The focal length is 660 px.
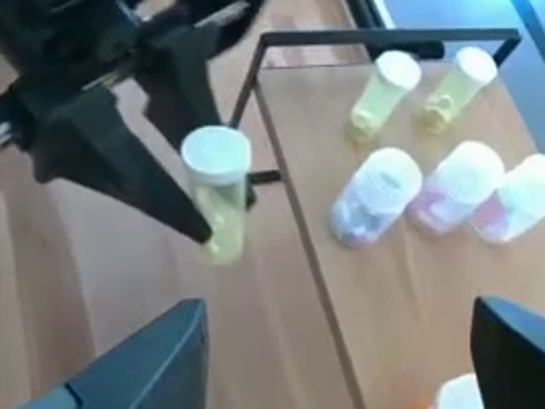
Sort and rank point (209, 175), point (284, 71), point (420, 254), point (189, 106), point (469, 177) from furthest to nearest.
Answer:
point (284, 71)
point (420, 254)
point (469, 177)
point (189, 106)
point (209, 175)

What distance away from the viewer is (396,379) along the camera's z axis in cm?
35.6

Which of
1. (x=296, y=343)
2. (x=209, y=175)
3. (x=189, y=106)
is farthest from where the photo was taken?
(x=296, y=343)

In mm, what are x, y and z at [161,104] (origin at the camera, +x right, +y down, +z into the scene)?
(-50, -45, 299)

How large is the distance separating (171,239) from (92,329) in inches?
3.64

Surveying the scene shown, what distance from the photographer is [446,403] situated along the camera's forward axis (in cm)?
28.2

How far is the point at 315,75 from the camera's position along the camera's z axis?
1.456ft

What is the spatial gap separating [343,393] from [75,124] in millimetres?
328

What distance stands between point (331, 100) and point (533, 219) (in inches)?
5.88

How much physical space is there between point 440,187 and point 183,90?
6.53 inches

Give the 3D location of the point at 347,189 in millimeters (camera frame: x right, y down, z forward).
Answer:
(42, -9, 367)

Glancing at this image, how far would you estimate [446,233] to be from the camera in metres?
0.41

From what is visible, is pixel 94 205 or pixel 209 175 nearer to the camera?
pixel 209 175

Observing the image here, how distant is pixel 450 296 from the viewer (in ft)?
1.28

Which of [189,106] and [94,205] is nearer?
[189,106]

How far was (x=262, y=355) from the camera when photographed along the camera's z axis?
1.622ft

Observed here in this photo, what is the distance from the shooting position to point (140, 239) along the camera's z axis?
0.51 meters

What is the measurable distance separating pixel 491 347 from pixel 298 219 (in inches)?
11.69

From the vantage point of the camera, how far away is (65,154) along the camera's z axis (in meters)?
0.27

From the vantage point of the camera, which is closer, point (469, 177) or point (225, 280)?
point (469, 177)

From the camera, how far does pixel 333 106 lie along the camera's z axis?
1.429 feet

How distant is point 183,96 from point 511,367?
0.22m

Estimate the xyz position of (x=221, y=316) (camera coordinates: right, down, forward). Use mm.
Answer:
(-38, 85, 500)
